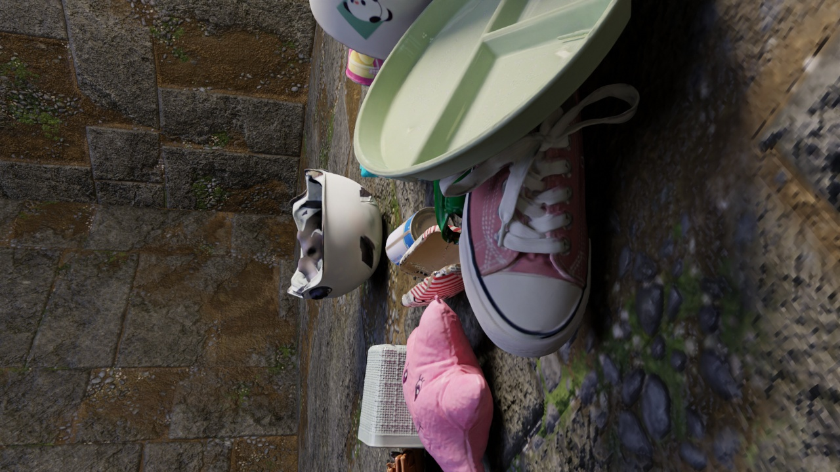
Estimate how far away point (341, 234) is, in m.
0.98
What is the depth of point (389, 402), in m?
0.66
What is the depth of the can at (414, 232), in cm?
74.1
